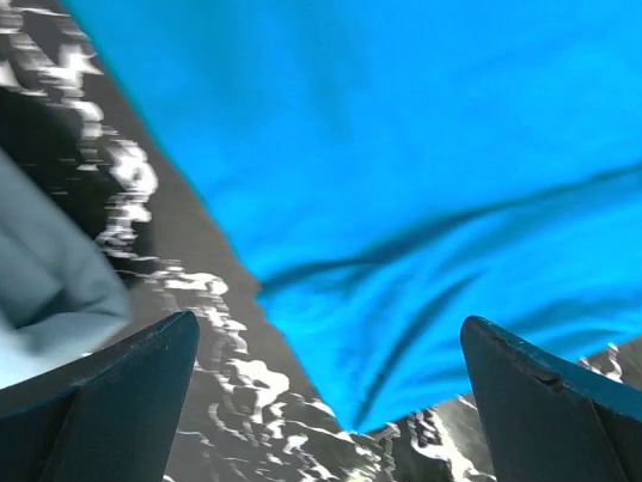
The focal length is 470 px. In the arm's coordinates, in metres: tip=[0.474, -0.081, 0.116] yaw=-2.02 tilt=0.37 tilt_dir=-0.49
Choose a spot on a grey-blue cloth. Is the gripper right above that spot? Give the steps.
Grey-blue cloth: pixel (37, 296)
Going straight down, the gripper lands at: (328, 207)
Gap right in the image ~ -0.143 m
Gap up in the image ~ -0.036 m
Image right, in the arm's axes = (cos(yaw), sin(yaw)) = (cos(-2.02), sin(-2.02)) = (-0.434, -0.901)
Image up, in the arm's axes = (-sin(yaw), cos(yaw)) = (0.901, -0.434)
Move = gap right * image right + gap up * image up = -0.143 * (-0.434, -0.901) + (-0.036) * (0.901, -0.434) = (0.030, 0.144) m
New position = tip + move = (0.474, -0.081) + (0.030, 0.144) = (0.504, 0.063) m
Distance to move = sqrt(0.030**2 + 0.144**2) = 0.147 m
Lined up (within 0.02 m)? 0.147 >= 0.02, so no
